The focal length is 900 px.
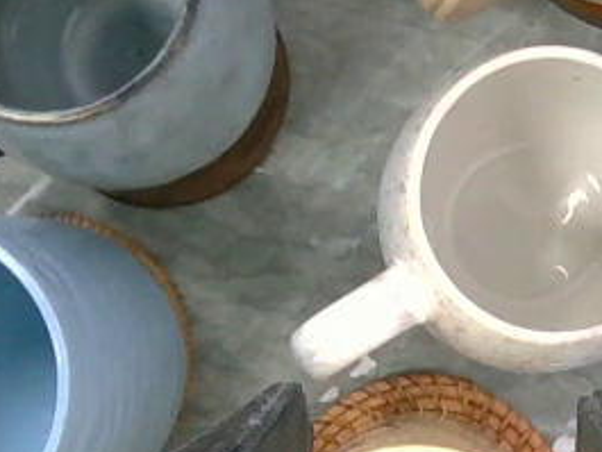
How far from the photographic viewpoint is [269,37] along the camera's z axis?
287 millimetres

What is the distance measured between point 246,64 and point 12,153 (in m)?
0.07

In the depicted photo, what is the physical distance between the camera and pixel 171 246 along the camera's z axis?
335 millimetres

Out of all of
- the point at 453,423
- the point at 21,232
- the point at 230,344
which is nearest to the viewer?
the point at 21,232

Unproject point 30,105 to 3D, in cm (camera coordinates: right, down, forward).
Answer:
(-8.4, -3.8, 31.1)

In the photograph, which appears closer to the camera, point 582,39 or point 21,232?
point 21,232

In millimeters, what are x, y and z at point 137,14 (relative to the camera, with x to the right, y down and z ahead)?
(-55, -73, 333)

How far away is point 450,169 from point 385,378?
84 mm

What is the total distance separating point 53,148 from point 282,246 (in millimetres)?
96

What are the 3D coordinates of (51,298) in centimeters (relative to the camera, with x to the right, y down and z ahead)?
(-6.2, 1.9, 24.3)

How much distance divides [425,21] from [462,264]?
9.1 centimetres

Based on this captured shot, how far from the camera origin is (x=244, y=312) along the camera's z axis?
32.8 cm

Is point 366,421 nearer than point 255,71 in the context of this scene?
No

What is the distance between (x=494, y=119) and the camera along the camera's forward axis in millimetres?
265

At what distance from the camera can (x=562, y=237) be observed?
1.002 feet

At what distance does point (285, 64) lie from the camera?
330mm

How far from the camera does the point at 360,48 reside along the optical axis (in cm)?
33.2

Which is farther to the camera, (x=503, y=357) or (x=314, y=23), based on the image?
(x=314, y=23)

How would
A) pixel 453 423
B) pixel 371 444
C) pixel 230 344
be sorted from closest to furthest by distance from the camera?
pixel 371 444
pixel 453 423
pixel 230 344

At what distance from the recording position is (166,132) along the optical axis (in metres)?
0.26

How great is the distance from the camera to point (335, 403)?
0.32 m

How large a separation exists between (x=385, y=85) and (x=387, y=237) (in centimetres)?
9.6

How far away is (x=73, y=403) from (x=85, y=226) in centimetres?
11.0
